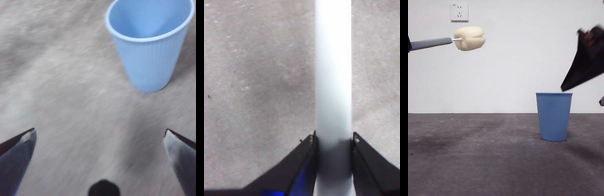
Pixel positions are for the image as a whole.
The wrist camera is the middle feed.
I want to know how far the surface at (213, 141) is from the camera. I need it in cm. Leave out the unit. 30.5
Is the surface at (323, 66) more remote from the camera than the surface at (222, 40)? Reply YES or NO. NO.
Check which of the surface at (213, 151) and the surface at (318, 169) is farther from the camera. surface at (213, 151)
